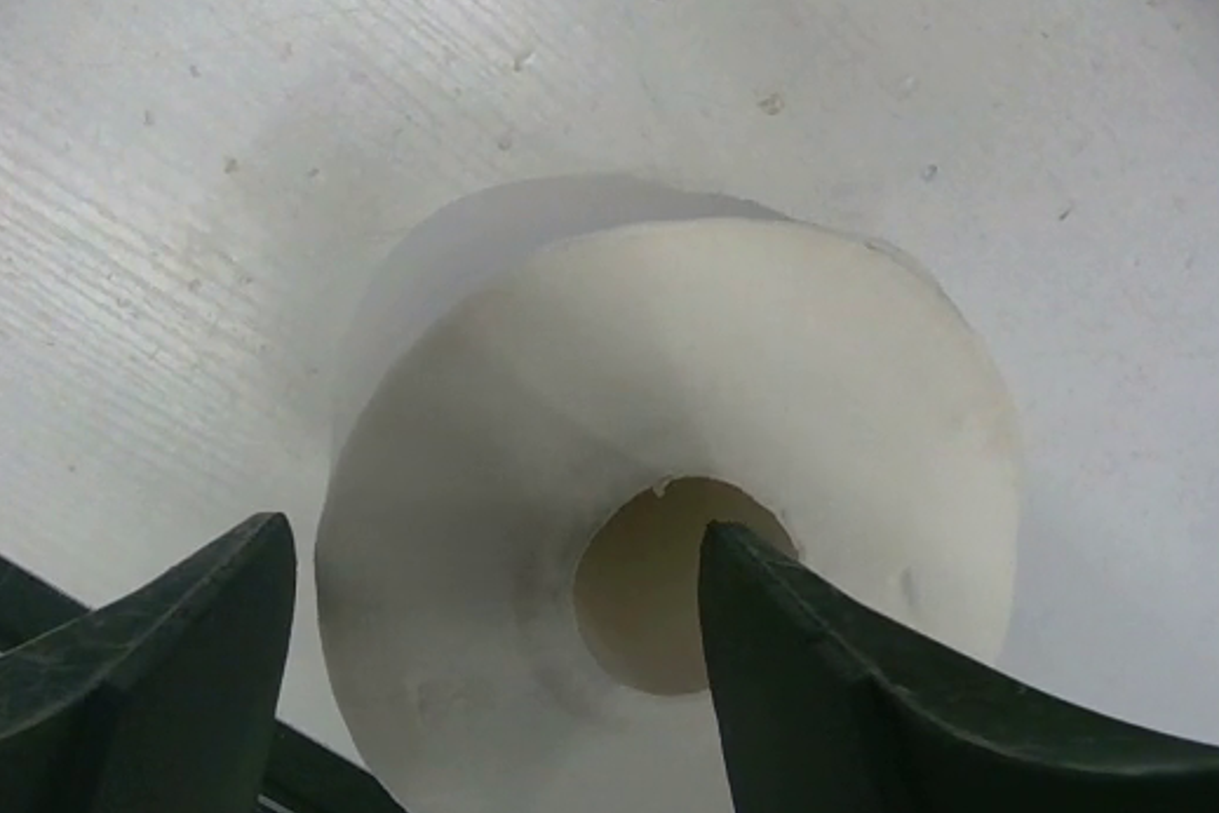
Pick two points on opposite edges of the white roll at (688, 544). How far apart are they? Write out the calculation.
True span ≈ 10.7 cm
Endpoints: (328, 495), (1010, 589)
Span in pixels = √((1010 − 328)² + (589 − 495)²) = 688 px
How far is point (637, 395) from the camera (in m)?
0.142
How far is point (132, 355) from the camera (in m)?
0.232
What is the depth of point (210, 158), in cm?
22.2
